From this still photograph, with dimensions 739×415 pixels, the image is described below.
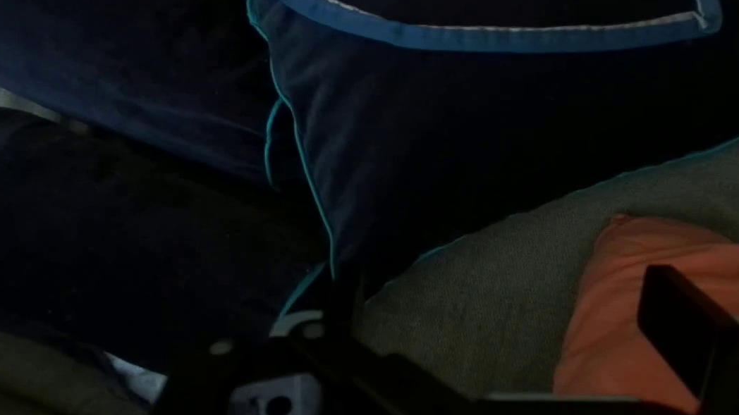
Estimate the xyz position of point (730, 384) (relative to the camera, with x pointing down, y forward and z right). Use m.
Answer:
(0.031, 0.086, 0.063)

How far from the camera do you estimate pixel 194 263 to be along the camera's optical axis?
1.280ft

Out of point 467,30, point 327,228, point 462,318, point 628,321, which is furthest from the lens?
point 462,318

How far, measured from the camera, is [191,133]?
1.471 feet

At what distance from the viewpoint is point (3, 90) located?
54.8 centimetres

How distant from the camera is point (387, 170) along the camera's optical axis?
1.215ft

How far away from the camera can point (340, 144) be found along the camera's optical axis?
38.2cm

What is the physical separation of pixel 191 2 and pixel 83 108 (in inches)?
5.29

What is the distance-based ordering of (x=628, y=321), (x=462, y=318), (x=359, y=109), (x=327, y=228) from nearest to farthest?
(x=628, y=321) → (x=359, y=109) → (x=327, y=228) → (x=462, y=318)

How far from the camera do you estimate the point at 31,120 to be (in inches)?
19.28

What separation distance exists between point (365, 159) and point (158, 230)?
167 millimetres

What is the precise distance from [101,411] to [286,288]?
248 mm

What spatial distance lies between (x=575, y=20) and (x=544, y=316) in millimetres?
248

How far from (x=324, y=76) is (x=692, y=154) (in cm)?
31.3

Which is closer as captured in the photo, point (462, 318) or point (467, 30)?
point (467, 30)

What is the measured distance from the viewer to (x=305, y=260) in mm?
399

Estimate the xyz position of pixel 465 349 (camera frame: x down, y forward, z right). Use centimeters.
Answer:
(12.8, 45.8, 8.6)

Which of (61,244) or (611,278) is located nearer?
(611,278)

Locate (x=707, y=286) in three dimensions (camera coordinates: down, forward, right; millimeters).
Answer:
(49, 305, 208)

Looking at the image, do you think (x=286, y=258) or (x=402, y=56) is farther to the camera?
(x=286, y=258)

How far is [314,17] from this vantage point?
1.215 ft

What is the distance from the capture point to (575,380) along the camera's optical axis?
28.5cm

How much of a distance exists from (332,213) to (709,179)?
1.109 feet
